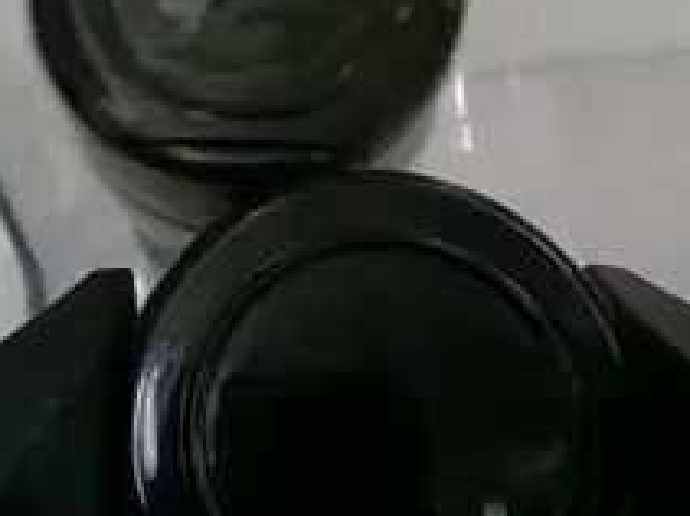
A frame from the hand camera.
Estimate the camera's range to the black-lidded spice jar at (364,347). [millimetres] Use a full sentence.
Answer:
Along the camera's viewing axis, the black-lidded spice jar at (364,347) is 95 millimetres out.
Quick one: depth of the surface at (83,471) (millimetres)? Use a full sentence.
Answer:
The camera sees the surface at (83,471) at a depth of 81 millimetres.
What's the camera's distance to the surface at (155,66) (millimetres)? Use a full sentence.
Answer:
The image puts the surface at (155,66) at a depth of 101 millimetres.
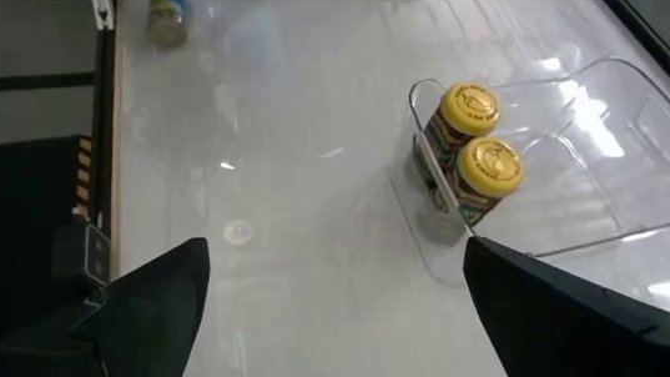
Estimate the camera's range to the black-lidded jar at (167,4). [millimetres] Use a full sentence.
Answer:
Along the camera's viewing axis, the black-lidded jar at (167,4) is 461 millimetres out.
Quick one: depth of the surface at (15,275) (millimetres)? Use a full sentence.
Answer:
The camera sees the surface at (15,275) at a depth of 1069 millimetres.
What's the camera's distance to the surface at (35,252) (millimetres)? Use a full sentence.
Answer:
The image puts the surface at (35,252) at a depth of 1108 millimetres.
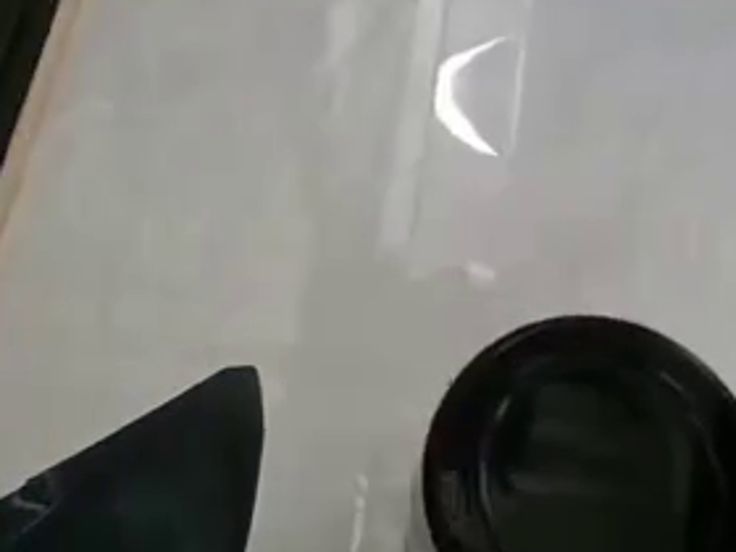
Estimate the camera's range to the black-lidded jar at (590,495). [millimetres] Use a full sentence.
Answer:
Along the camera's viewing axis, the black-lidded jar at (590,495) is 110 millimetres out.
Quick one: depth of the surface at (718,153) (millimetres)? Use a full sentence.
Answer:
The camera sees the surface at (718,153) at a depth of 236 millimetres.
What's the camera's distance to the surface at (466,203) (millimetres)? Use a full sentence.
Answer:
The image puts the surface at (466,203) at a depth of 236 millimetres.
